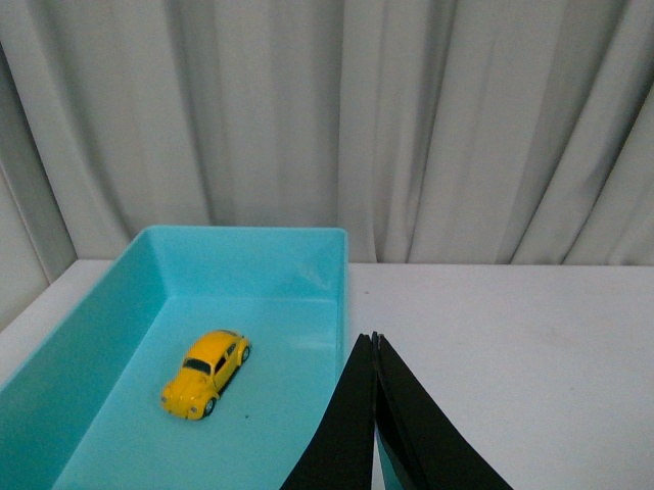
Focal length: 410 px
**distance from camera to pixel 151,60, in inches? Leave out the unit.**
17.1

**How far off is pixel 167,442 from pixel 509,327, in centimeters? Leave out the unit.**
39.4

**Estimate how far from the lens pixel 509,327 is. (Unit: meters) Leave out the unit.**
0.492

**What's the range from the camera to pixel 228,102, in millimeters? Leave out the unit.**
468

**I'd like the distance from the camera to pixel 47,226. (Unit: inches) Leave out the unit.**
21.4

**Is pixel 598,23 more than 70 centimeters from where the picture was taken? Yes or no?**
No

